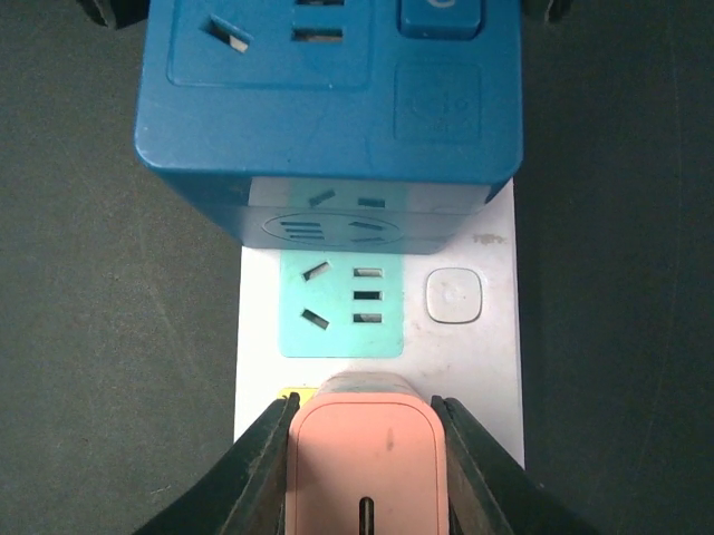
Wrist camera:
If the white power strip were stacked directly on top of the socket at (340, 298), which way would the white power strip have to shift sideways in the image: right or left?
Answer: left
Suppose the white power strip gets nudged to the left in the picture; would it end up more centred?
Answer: yes
